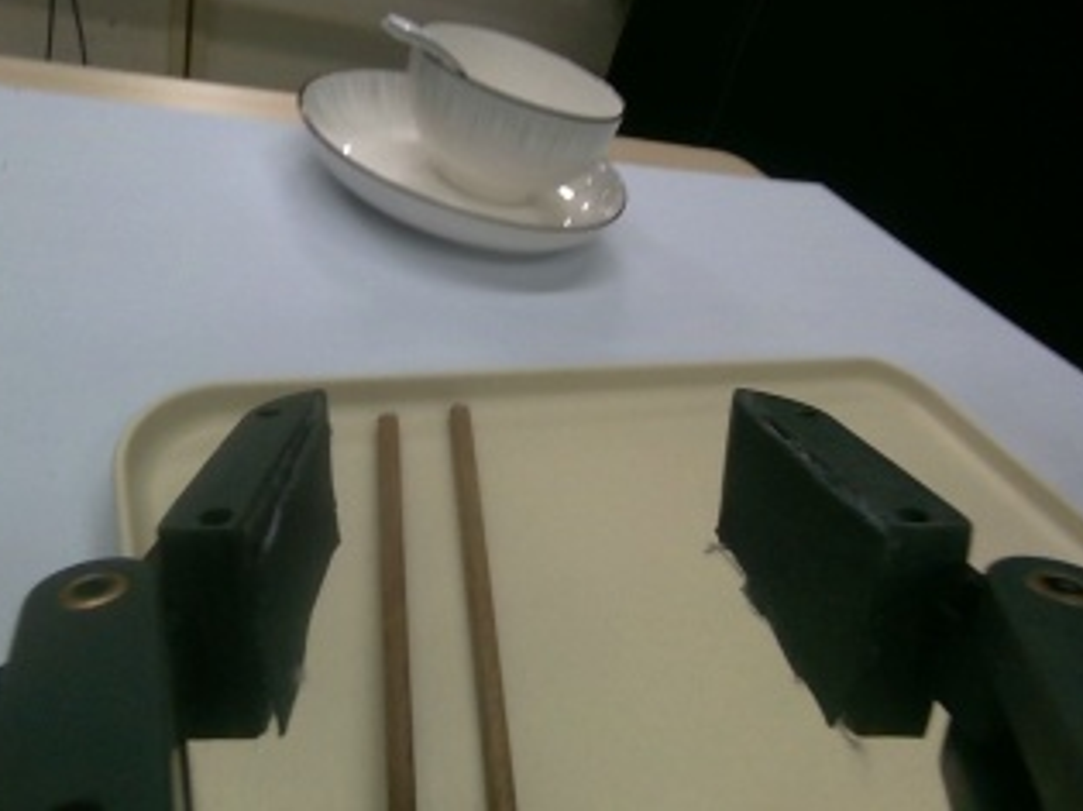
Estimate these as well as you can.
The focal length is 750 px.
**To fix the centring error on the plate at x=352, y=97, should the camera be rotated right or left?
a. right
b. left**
b. left

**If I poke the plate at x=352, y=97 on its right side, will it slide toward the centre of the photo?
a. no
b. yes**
a. no

